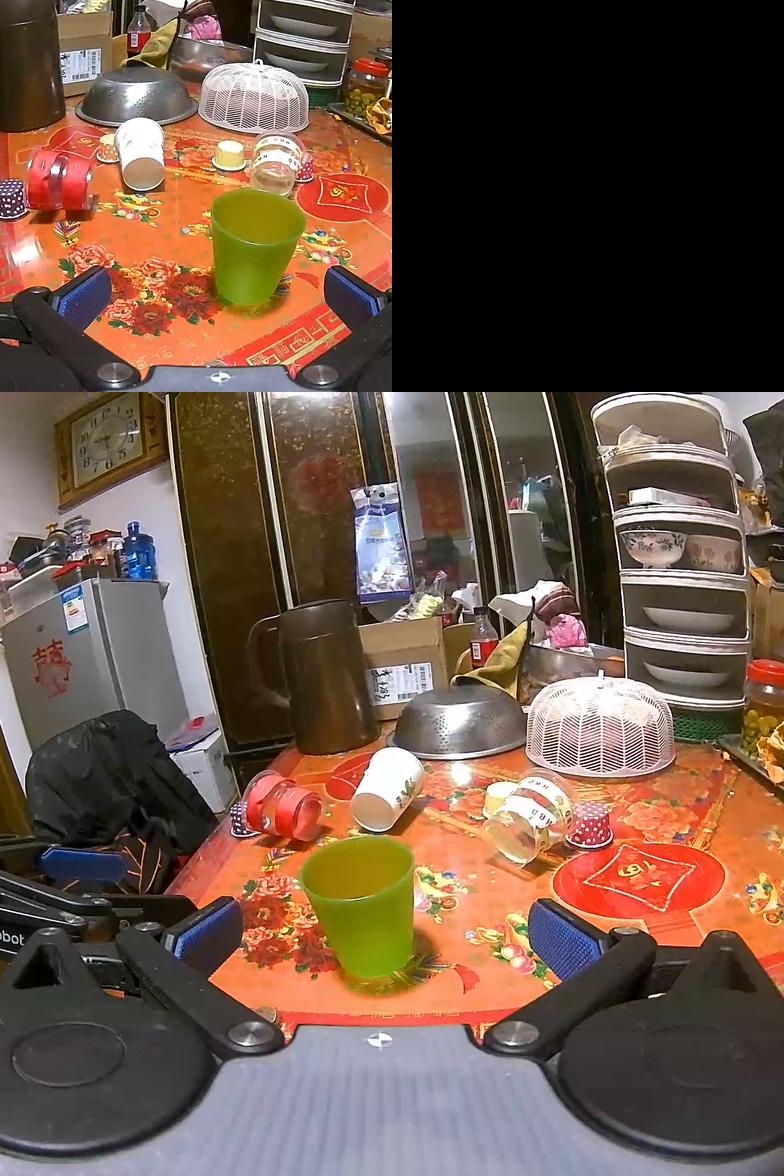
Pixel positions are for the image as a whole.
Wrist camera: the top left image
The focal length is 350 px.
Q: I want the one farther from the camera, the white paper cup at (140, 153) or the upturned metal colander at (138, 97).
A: upturned metal colander
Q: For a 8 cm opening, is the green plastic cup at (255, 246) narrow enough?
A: yes
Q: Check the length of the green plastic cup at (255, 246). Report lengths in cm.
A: 10.0
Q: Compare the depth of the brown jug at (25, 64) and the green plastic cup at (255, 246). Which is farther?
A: brown jug
